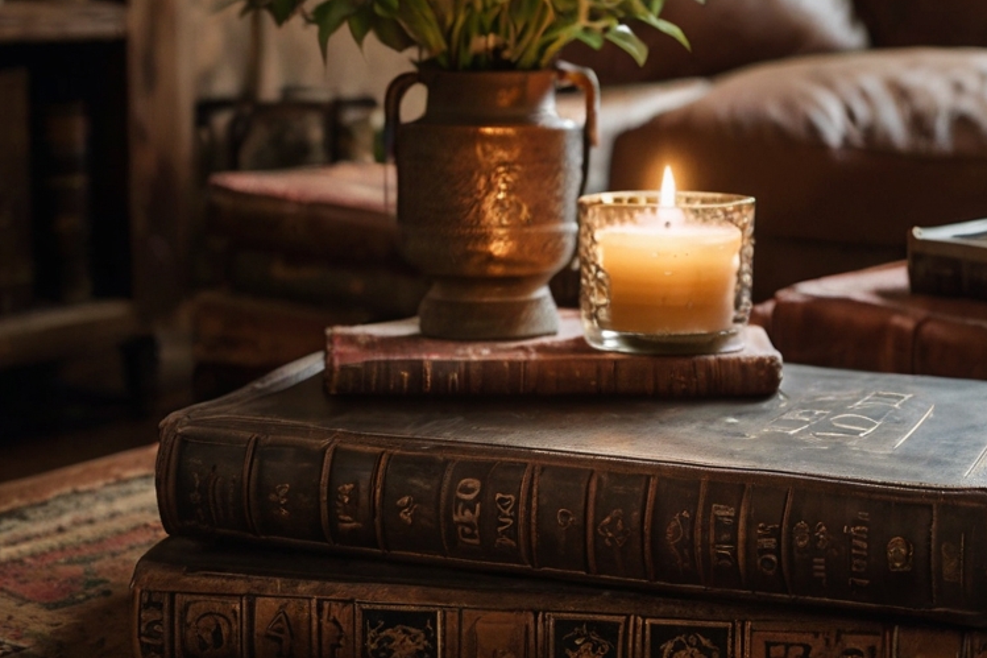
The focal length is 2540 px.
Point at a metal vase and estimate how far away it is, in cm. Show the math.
Location: (489, 195)
Opposite edges: (484, 340), (494, 70)
Apparent size = √((494 − 484)² + (340 − 70)²) = 270 px
Physical size ≈ 14.2 cm
Depth = focal length × physical size / apparent size = 2540 × 14.2 / 270 = 133.6 cm
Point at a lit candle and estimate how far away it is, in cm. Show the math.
Location: (670, 270)
Opposite edges: (600, 255), (734, 285)
Apparent size = √((734 − 600)² + (285 − 255)²) = 137 px
Physical size ≈ 6.9 cm
Depth = focal length × physical size / apparent size = 2540 × 6.9 / 137 = 127.9 cm
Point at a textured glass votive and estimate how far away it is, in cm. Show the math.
Location: (666, 270)
Opposite edges: (581, 282), (754, 257)
Apparent size = √((754 − 581)² + (282 − 257)²) = 175 px
Physical size ≈ 8.8 cm
Depth = focal length × physical size / apparent size = 2540 × 8.8 / 175 = 127.7 cm
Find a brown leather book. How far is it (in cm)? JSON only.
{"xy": [604, 642], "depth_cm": 111.8}
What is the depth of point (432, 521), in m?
1.149
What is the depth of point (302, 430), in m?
1.178
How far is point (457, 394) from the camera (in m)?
1.242
